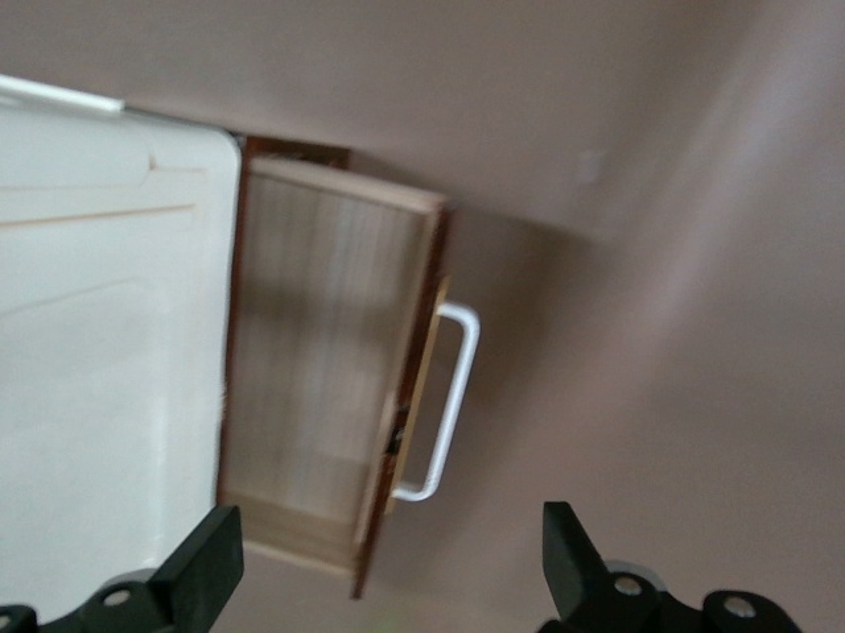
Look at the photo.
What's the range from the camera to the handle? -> About 15.2 in.
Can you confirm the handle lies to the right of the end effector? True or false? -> True.
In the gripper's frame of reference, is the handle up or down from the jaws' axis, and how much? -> Up 0.9 in.
